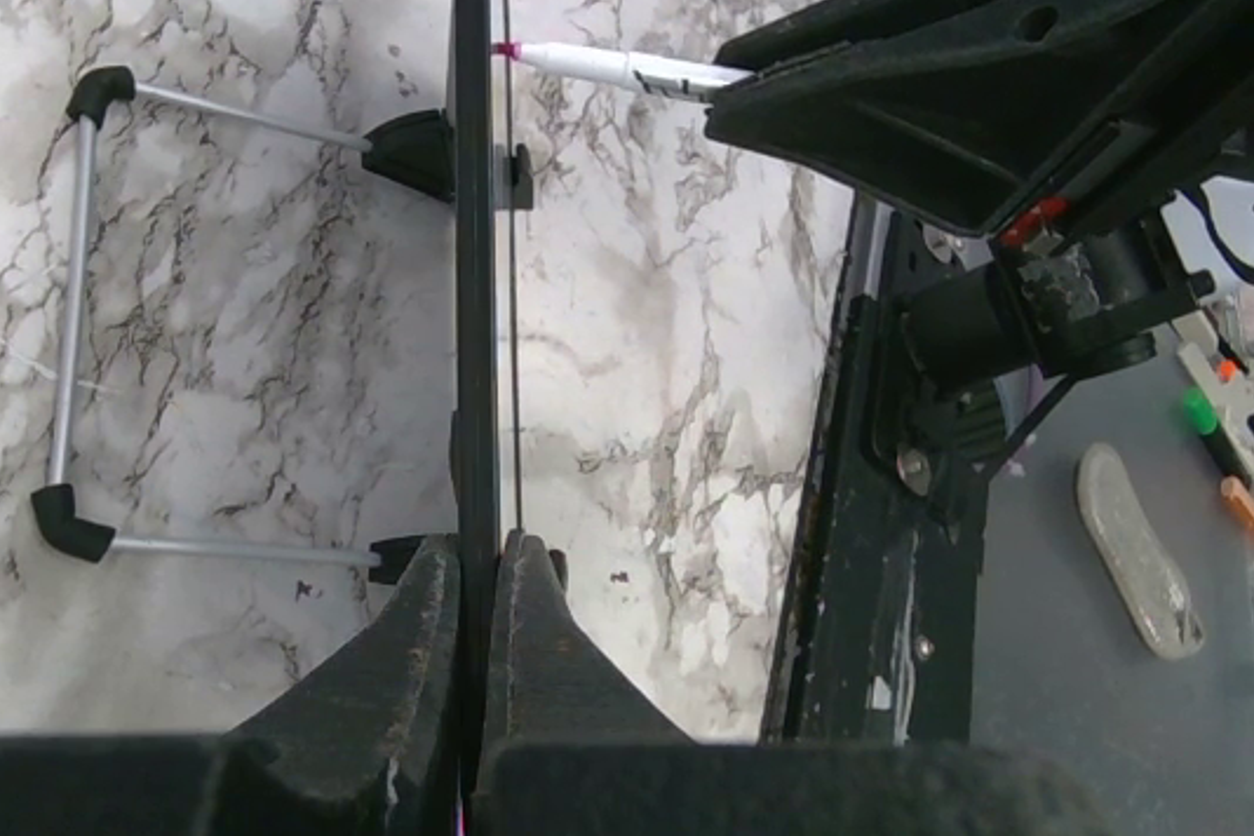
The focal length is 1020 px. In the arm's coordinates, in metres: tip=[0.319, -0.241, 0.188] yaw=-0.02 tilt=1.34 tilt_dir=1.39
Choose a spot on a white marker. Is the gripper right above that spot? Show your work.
White marker: at (632, 71)
Spot straight below the gripper: (131, 710)
Error right in the image ≈ 0.062 m
Error up in the image ≈ 0.149 m
Image right, in the arm's axes = (cos(yaw), sin(yaw)) = (cos(-0.02), sin(-0.02)) = (1.000, -0.020)
Image up, in the arm's axes = (-sin(yaw), cos(yaw)) = (0.020, 1.000)
Move = error right * image right + error up * image up = 0.062 * (1.000, -0.020) + 0.149 * (0.020, 1.000) = (0.065, 0.148) m
Target = tip + move = (0.319, -0.241) + (0.065, 0.148) = (0.384, -0.093) m
Length of the move = sqrt(0.065^2 + 0.148^2) = 0.162 m
Lined up (within 0.02 m)? 0.162 >= 0.02, so no
